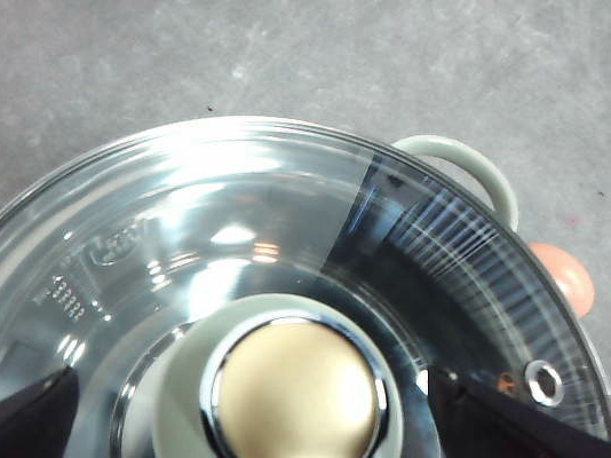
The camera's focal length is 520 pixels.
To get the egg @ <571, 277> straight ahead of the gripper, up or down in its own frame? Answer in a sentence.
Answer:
It's down in the gripper's frame.
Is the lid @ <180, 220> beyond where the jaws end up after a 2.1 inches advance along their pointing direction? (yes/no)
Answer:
Yes.
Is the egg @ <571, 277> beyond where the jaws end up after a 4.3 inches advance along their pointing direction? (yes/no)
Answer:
Yes.
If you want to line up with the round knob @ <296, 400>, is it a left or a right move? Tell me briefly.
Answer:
The round knob @ <296, 400>? right.
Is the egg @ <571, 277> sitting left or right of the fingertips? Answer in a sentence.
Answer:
It's right for the egg @ <571, 277>.
